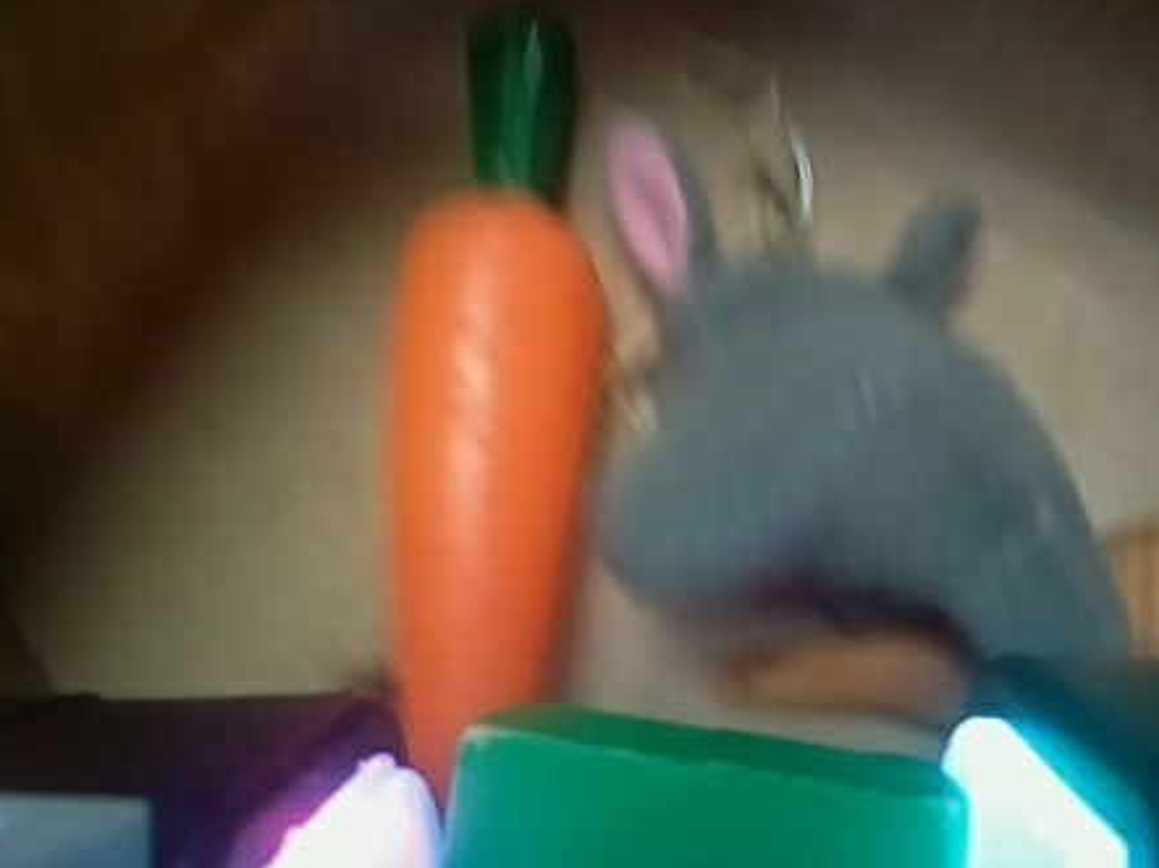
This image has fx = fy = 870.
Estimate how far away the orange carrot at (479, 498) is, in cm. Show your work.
Actual size: about 2.7 cm
Edge pixels: (386, 492), (588, 505)
Size in the image = sqrt((588 - 386)^2 + (505 - 492)^2) = 202 px
Distance = focal length * actual size / size in the image = 870 * 2.7 / 202 = 11.6 cm
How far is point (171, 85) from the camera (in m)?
0.149
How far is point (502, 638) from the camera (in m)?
0.108
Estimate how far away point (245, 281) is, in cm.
15.2
